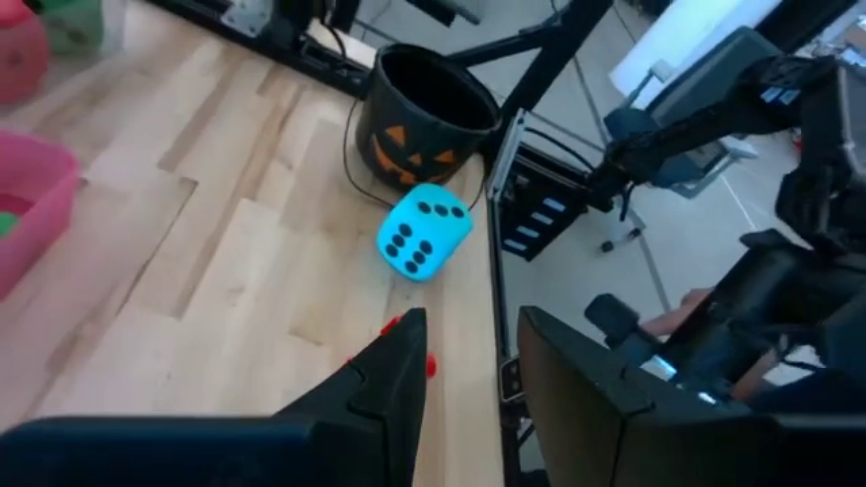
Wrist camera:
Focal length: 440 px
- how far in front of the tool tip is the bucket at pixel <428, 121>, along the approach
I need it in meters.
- 0.414 m
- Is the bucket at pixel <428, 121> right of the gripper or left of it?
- left
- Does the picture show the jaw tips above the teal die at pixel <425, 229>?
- no
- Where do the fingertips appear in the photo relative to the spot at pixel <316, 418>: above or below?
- above
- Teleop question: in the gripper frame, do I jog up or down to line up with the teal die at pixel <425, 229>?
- down
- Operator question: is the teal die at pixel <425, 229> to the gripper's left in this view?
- yes
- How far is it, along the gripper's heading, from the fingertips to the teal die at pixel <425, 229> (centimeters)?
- 34.9 cm
